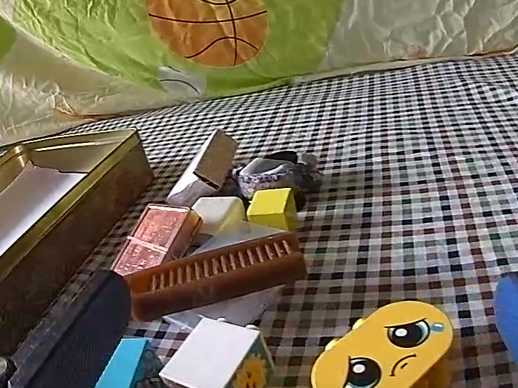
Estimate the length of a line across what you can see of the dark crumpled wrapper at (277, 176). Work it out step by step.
True size ≈ 6.5 cm
Endpoints: (235, 175), (320, 179)
Apparent size = √((320 - 235)² + (179 - 175)²) = 85 px
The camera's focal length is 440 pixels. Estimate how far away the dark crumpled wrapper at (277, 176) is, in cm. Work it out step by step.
Depth = focal length × true size / apparent size = 440 × 6.5 / 85 = 33.6 cm
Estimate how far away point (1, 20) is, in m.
0.538
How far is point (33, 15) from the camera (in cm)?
52.7
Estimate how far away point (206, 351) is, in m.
0.169
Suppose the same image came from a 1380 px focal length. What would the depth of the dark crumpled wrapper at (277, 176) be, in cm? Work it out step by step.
Depth = focal length × true size / apparent size = 1380 × 6.5 / 85 = 105.5 cm
